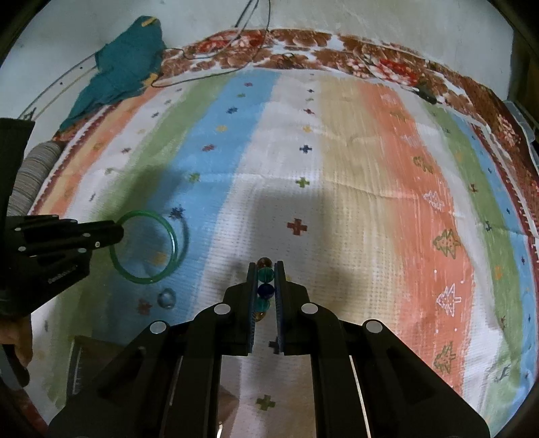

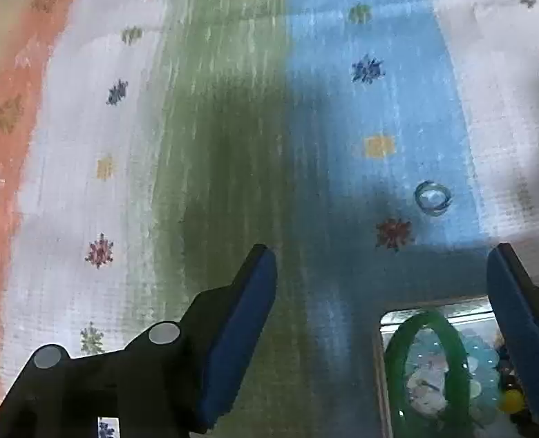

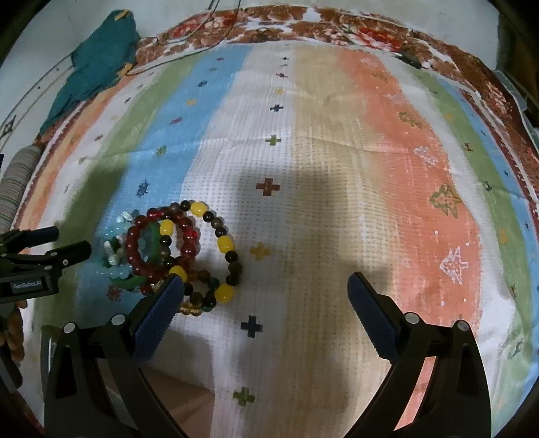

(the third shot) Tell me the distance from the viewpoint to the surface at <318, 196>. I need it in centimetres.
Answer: 17.5
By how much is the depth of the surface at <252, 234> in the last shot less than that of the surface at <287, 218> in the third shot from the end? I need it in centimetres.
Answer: 5.1
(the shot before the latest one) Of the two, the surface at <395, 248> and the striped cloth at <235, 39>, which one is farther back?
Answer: striped cloth at <235, 39>
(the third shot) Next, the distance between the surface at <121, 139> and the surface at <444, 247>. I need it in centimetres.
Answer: 44.4
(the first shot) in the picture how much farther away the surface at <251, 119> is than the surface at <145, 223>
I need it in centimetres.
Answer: 9.1
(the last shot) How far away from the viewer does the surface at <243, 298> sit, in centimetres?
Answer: 14.3
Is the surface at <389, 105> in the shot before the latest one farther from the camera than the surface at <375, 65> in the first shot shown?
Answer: nope
